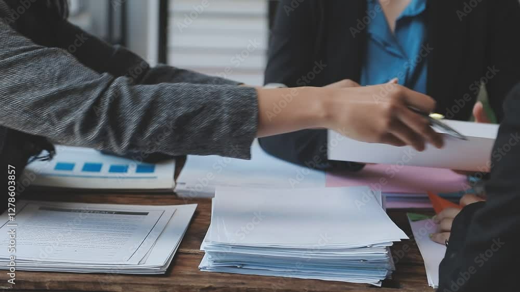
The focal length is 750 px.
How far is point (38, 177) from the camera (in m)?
1.018
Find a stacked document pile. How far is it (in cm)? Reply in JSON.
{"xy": [300, 235], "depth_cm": 80.5}
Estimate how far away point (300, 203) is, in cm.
89.3
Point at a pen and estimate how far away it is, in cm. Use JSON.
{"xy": [434, 118], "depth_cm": 85.1}
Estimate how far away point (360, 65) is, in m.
1.298
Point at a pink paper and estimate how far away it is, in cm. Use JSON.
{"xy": [401, 178], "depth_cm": 105.2}
